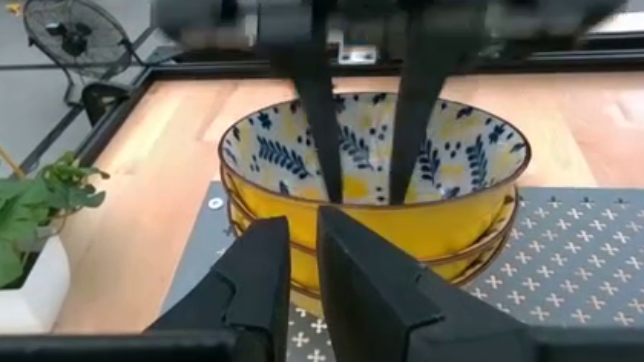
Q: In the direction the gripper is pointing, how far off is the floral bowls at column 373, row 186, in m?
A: 0.129
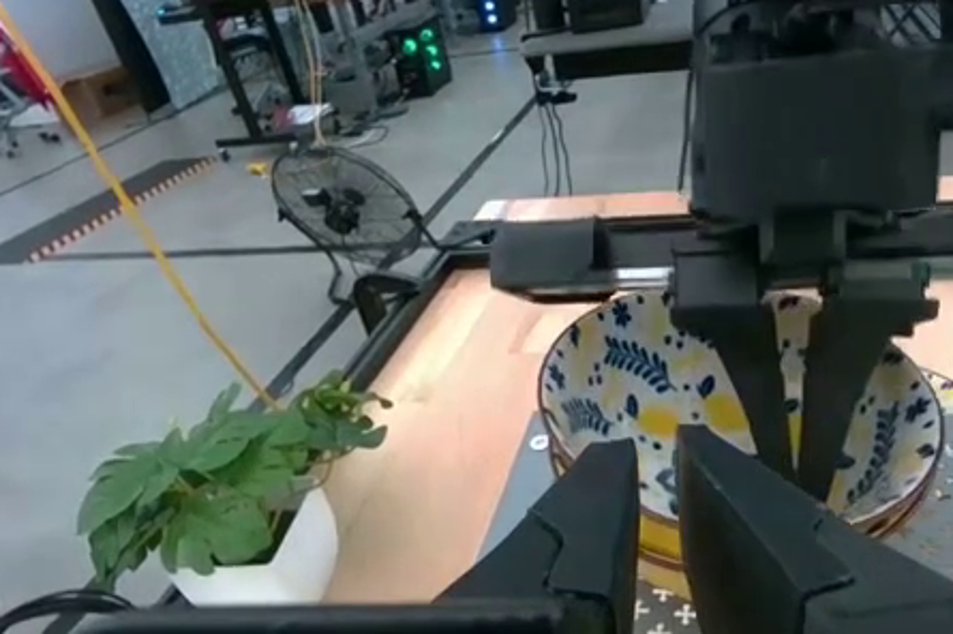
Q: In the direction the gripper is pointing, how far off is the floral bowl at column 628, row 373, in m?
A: 0.135
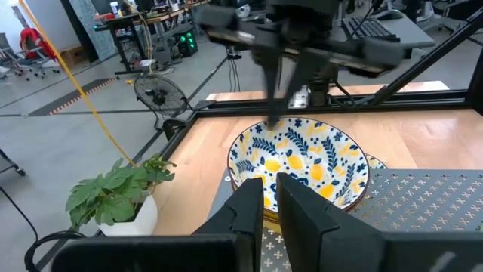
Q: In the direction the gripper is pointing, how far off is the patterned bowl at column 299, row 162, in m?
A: 0.132
